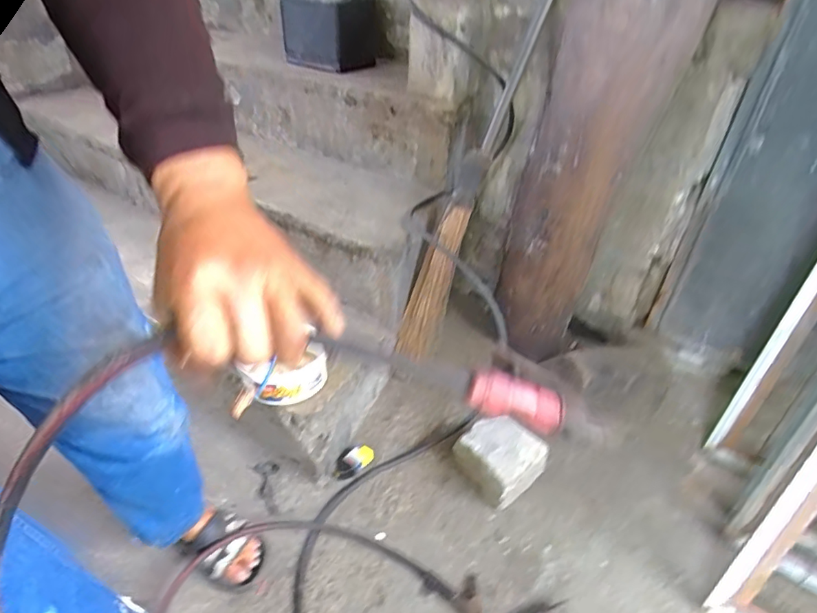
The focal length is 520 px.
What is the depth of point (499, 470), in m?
1.040
